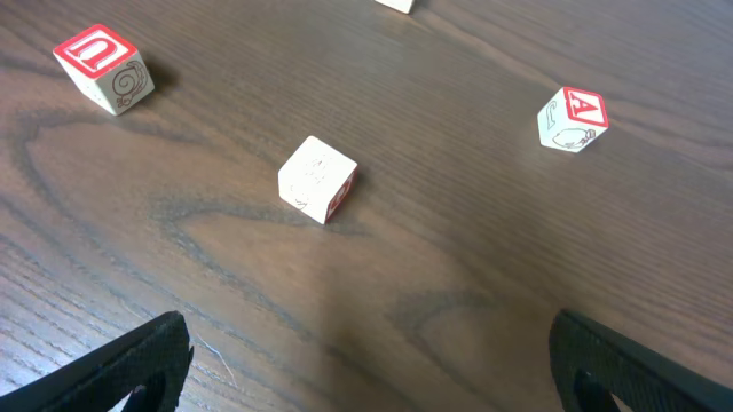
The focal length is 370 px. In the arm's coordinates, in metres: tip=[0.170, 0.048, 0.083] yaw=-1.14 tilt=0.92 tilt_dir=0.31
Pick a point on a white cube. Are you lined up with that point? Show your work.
White cube: pixel (97, 56)
Spot straight below the gripper: (330, 366)
Gap right in the image ≈ -0.135 m
Gap up in the image ≈ 0.145 m
Image right, in the arm's axes = (cos(yaw), sin(yaw)) = (cos(-1.14), sin(-1.14)) = (0.418, -0.909)
Image up, in the arm's axes = (-sin(yaw), cos(yaw)) = (0.909, 0.418)
Move = gap right × image right + gap up × image up = -0.135 × (0.418, -0.909) + 0.145 × (0.909, 0.418) = (0.075, 0.183) m
Goal = tip + move = (0.170, 0.048) + (0.075, 0.183) = (0.245, 0.231) m
Length of the move = √(0.075² + 0.183²) = 0.198 m
Lined up (within 0.02 m)? 0.198 ≥ 0.02, so no
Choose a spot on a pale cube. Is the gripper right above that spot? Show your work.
Pale cube: pixel (570, 119)
Spot straight below the gripper: (330, 366)
Gap right in the image ≈ 0.145 m
Gap up in the image ≈ 0.148 m
Image right, in the arm's axes = (cos(yaw), sin(yaw)) = (cos(-1.14), sin(-1.14)) = (0.418, -0.909)
Image up, in the arm's axes = (-sin(yaw), cos(yaw)) = (0.909, 0.418)
Move = gap right × image right + gap up × image up = 0.145 × (0.418, -0.909) + 0.148 × (0.909, 0.418) = (0.195, -0.070) m
Goal = tip + move = (0.170, 0.048) + (0.195, -0.070) = (0.365, -0.022) m
Length of the move = √(0.195² + (-0.070)²) = 0.207 m
Lined up (within 0.02 m)? 0.207 ≥ 0.02, so no
